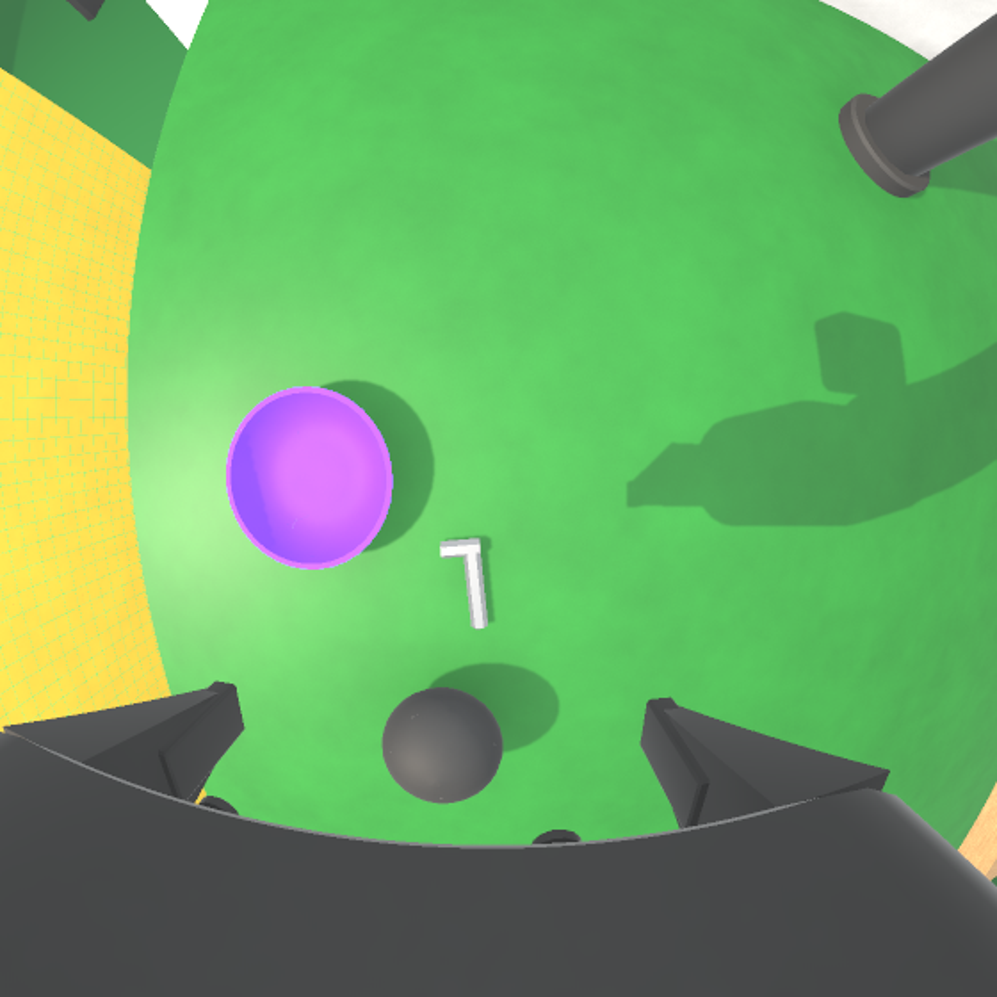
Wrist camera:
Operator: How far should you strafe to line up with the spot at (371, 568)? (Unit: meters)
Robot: Left 0.053m.
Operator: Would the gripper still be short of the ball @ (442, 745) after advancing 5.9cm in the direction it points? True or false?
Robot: True.
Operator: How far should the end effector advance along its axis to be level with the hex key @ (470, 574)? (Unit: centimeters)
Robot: 16.0cm.
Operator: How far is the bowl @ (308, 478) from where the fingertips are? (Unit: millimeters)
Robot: 188mm.
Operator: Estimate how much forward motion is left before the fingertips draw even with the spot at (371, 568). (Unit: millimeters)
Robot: 169mm.
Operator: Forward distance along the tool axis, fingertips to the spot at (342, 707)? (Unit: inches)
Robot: 6.8in.
